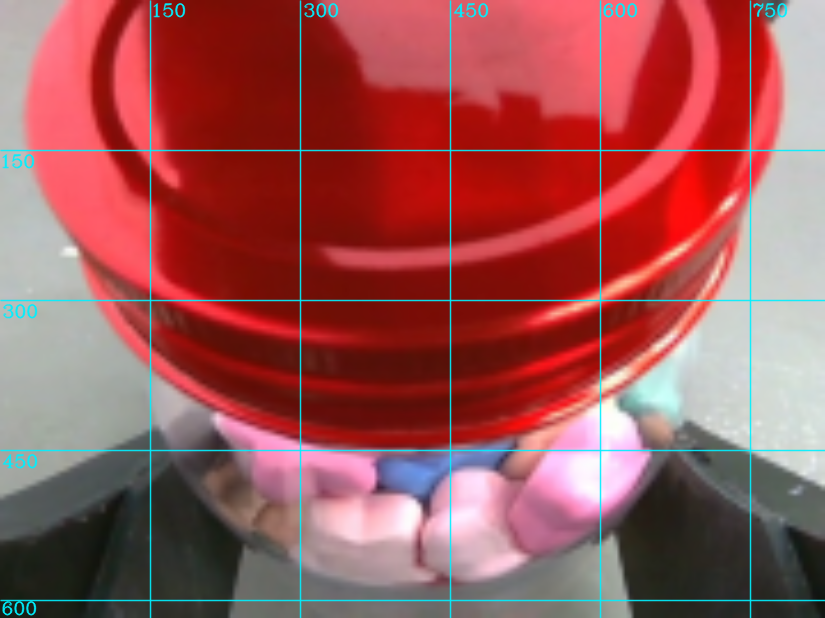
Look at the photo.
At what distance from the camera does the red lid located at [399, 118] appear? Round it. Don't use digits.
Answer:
six centimetres
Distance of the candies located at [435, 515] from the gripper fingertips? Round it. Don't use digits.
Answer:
seven centimetres
